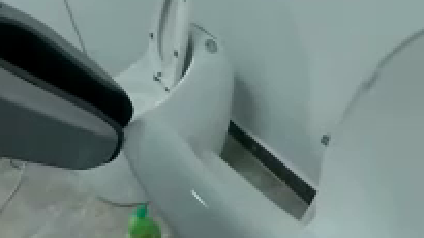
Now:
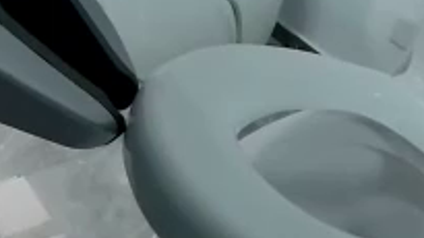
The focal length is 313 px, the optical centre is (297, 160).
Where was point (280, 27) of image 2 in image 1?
[238, 130]
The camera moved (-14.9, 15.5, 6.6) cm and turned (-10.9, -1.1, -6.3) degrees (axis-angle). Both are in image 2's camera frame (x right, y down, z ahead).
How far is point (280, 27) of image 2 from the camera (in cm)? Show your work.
In image 1: (238, 130)
Lens distortion: too large to triangulate
Depth by eye ≈ 139.6 cm
